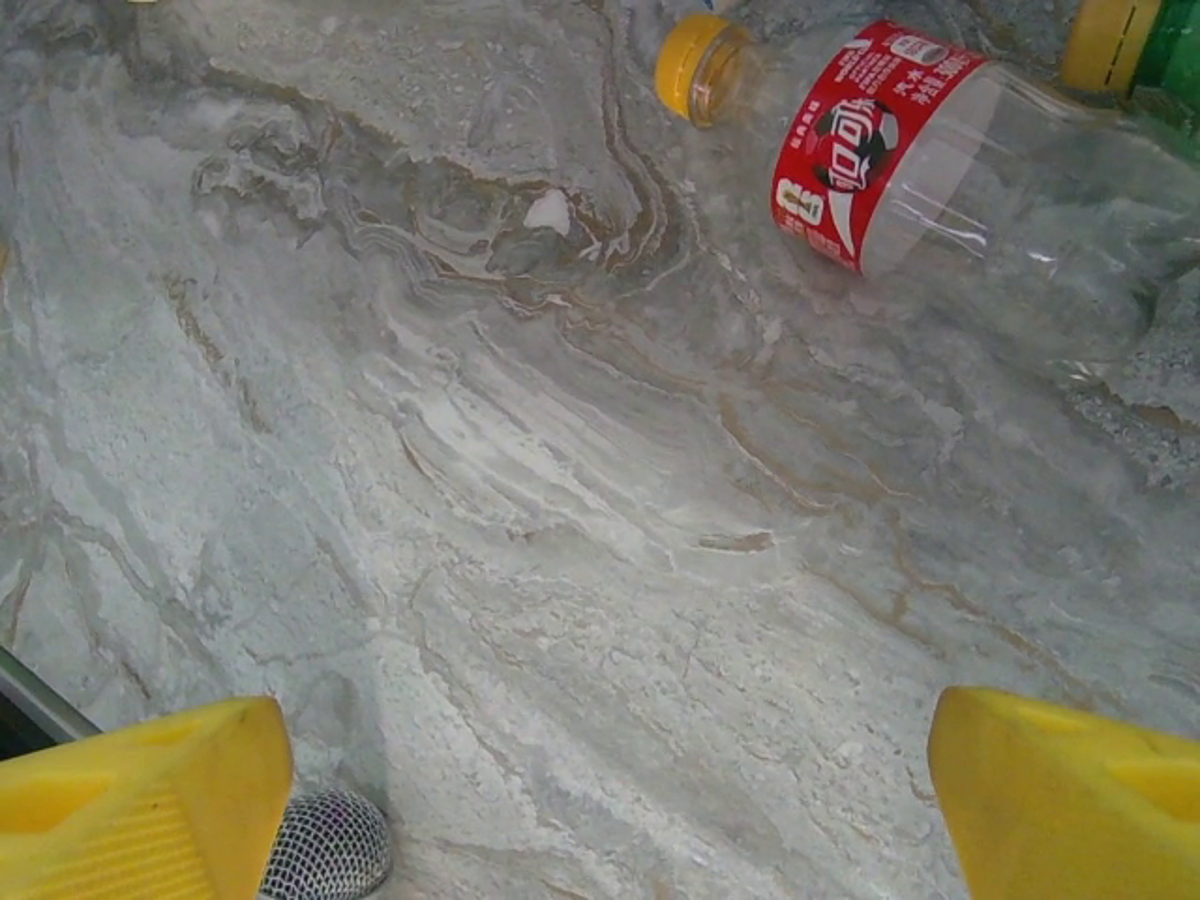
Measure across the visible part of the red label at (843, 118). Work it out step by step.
True span ≈ 3.0 cm
Opposite edges: (806, 96), (903, 155)
Apparent span = √((903 − 806)² + (155 − 96)²) = 114 px
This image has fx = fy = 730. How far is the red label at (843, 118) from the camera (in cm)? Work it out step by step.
Depth = focal length × true span / apparent span = 730 × 3.0 / 114 = 19.2 cm
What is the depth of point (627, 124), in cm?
28.2
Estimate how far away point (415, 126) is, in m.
0.327
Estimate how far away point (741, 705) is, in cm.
23.1
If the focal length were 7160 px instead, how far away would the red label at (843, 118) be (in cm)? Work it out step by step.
Depth = focal length × true span / apparent span = 7160 × 3.0 / 114 = 188.4 cm
